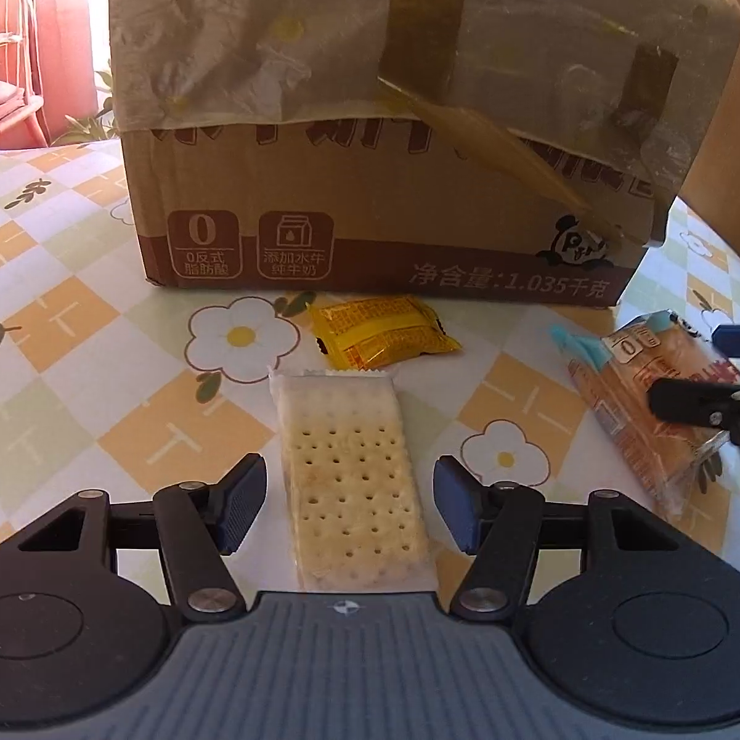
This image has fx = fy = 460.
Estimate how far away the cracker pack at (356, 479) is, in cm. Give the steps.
True size: about 4.4 cm
Opposite edges: (286, 489), (413, 472)
Size in the image = sqrt((413 - 286)^2 + (489 - 472)^2) = 128 px
Distance = focal length * true size / size in the image = 460 * 4.4 / 128 = 15.8 cm
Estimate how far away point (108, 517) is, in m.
0.083
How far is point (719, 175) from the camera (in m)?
0.435
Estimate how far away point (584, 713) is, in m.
0.036
